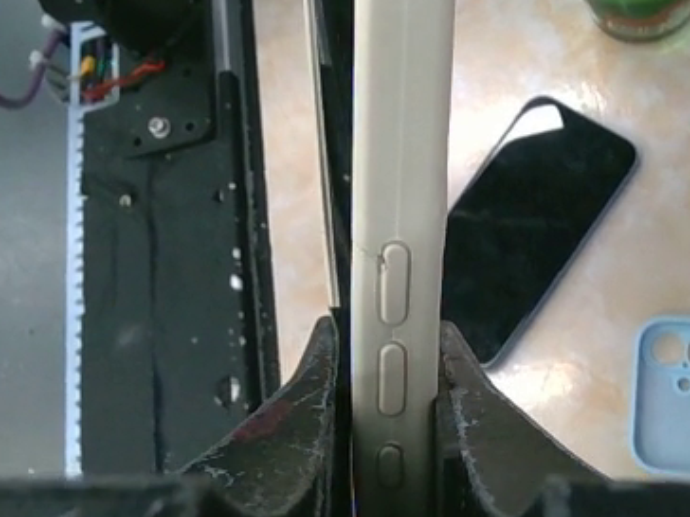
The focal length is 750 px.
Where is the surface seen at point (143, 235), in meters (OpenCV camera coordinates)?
(-0.128, -0.015, 0.492)

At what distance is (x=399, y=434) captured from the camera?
101mm

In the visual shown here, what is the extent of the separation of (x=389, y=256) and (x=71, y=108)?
19.86 inches

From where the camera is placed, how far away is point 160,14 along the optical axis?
487 mm

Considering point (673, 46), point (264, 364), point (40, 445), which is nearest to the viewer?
point (673, 46)

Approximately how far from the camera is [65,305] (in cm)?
50.6

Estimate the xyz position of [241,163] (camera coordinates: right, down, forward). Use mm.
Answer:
(-65, -61, 483)

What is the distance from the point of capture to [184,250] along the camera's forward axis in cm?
47.9

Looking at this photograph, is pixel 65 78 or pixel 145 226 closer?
pixel 145 226

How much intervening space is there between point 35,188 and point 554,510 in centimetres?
55.8

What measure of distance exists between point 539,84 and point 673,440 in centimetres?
20.4

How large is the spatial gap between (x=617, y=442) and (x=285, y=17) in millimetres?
334

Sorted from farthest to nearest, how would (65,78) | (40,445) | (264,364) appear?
1. (65,78)
2. (40,445)
3. (264,364)

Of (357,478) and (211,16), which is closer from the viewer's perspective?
(357,478)

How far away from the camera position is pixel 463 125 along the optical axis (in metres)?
0.425

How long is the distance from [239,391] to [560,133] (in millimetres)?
235

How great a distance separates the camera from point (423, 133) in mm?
92

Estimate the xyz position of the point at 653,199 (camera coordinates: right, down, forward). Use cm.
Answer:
(16.1, -3.1, 37.2)

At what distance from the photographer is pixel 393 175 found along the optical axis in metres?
0.093

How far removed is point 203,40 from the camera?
19.93 inches

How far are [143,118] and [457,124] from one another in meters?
0.217

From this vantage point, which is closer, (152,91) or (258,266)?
(258,266)

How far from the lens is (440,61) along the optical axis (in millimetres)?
89
